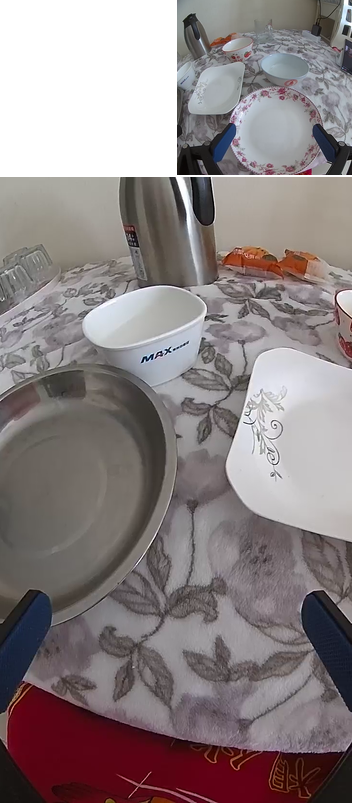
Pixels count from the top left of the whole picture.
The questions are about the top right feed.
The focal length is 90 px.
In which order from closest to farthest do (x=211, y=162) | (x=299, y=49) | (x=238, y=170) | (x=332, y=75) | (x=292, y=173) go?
(x=211, y=162)
(x=292, y=173)
(x=238, y=170)
(x=332, y=75)
(x=299, y=49)

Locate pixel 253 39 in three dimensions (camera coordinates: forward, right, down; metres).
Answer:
(0.431, -0.061, -0.250)

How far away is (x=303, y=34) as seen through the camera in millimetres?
459

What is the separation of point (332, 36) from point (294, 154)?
0.626 m

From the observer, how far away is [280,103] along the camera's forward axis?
19.7cm

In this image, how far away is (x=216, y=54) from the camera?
375mm

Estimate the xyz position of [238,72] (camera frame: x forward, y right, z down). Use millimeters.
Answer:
(253, -75, -43)

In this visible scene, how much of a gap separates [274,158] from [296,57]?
0.795 feet

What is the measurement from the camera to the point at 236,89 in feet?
0.720

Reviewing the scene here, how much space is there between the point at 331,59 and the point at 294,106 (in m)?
0.302

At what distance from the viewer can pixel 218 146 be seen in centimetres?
6.1

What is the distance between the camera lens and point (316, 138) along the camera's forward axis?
7.9 centimetres

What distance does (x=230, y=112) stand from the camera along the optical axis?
0.196 meters

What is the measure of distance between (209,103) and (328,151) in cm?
26.3

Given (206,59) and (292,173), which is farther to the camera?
(206,59)

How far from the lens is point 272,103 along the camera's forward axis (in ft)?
0.652

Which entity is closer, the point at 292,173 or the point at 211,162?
the point at 211,162
